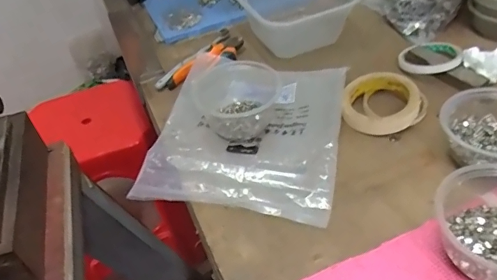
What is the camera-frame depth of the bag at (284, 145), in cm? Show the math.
Opposite edges: (144, 159), (334, 188)
Actual size across the view ≈ 24.8 cm
Size in the image = √((334 - 144)² + (188 - 159)²) = 192 px
Focal length ≈ 440 px
Depth = focal length · actual size / size in the image = 440 · 24.8 / 192 = 56.8 cm
